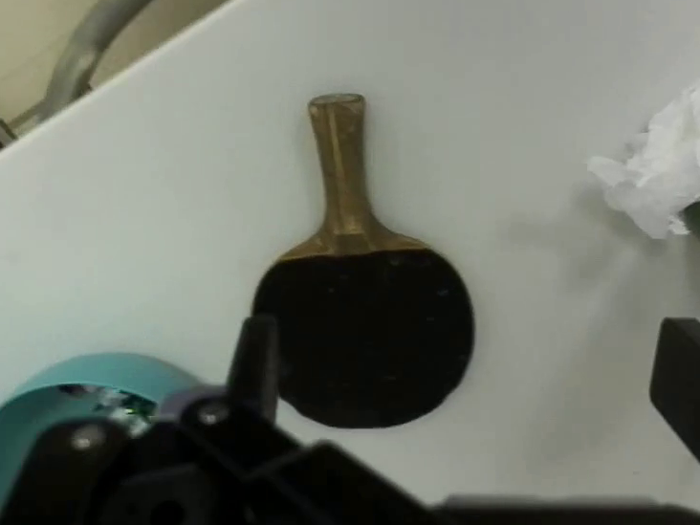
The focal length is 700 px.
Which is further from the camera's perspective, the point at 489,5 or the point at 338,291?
the point at 338,291

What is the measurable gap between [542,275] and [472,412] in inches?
4.82

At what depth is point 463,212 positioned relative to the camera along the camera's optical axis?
1.450 ft

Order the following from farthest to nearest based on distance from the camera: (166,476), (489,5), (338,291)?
(338,291)
(489,5)
(166,476)

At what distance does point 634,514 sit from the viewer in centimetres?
9.5

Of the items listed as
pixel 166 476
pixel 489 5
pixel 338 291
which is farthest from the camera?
pixel 338 291

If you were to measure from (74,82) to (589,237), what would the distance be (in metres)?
0.361

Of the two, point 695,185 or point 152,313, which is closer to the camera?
point 695,185

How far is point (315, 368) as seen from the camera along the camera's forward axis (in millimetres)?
483

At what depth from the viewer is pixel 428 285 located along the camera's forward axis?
45.1cm

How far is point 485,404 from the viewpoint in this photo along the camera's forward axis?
51.9 centimetres

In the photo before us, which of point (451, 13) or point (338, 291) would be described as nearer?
point (451, 13)

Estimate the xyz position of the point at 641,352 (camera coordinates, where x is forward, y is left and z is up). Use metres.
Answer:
(0.497, -0.204, -0.063)

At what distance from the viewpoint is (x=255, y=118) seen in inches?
16.19

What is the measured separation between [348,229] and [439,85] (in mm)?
99

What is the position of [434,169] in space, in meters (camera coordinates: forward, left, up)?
(0.428, -0.051, 0.056)

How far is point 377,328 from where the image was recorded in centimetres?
46.7

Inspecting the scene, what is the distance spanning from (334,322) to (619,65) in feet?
0.758

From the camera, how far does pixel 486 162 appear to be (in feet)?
1.397

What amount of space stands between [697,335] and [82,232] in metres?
0.391

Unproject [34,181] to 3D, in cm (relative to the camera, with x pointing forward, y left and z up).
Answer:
(43.3, 19.6, 5.1)

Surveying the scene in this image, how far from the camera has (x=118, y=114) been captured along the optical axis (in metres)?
0.411

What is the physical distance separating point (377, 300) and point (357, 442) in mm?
138
